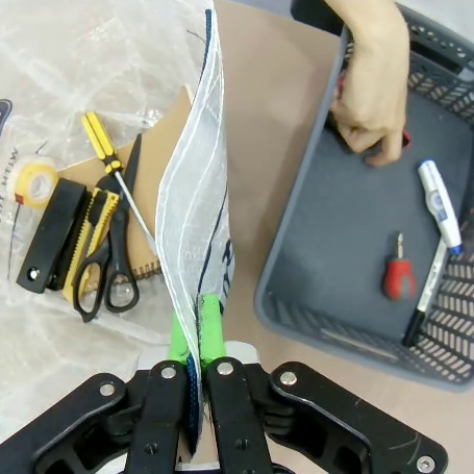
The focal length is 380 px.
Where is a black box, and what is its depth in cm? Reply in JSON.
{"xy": [52, 235], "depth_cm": 33.7}
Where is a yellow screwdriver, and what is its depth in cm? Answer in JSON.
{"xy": [104, 142], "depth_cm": 33.4}
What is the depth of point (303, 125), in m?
0.403
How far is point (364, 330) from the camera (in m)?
0.370
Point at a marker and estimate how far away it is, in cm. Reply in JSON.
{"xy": [439, 204], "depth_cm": 35.1}
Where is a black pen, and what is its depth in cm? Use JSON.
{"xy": [425, 298], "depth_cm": 36.2}
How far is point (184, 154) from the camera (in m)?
0.101
